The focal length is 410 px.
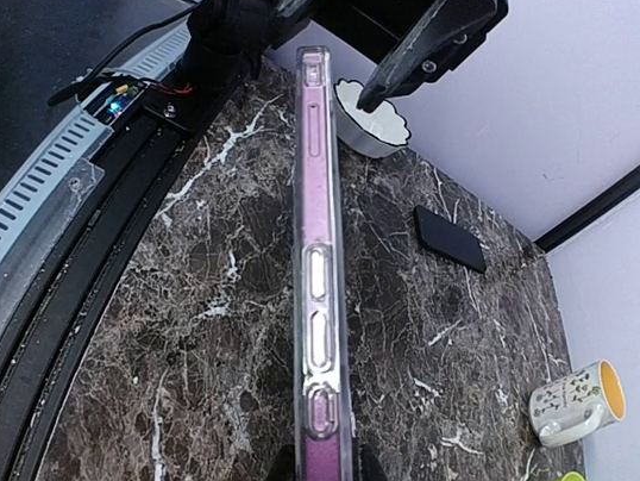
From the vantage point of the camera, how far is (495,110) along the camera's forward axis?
25.98 inches

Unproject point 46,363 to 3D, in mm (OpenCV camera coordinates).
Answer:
(-185, 82, 225)

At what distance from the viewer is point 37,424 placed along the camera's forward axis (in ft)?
0.657

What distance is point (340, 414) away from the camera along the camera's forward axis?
0.072 metres

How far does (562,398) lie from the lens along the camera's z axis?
434mm

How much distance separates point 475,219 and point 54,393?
25.81 inches

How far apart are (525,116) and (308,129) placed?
0.697 m

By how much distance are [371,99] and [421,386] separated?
13.68 inches

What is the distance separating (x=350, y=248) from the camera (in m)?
0.455

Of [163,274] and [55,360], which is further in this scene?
[163,274]

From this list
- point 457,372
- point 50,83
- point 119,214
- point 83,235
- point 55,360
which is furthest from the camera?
point 457,372

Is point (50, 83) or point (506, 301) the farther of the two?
point (506, 301)

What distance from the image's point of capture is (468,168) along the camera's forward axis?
757mm

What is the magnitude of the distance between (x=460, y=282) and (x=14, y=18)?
68.7cm

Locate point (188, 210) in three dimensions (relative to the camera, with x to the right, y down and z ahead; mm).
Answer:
(-121, -28, 361)

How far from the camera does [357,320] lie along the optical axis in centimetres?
40.2

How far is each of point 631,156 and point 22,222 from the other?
3.197ft

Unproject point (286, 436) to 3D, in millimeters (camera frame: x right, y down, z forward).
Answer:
(-27, 153, 294)

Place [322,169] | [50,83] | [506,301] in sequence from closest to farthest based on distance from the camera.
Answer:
1. [322,169]
2. [50,83]
3. [506,301]

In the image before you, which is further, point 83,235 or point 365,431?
point 365,431

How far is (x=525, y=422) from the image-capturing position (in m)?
0.462

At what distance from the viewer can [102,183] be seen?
32.1 cm

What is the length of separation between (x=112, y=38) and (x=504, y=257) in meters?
0.694
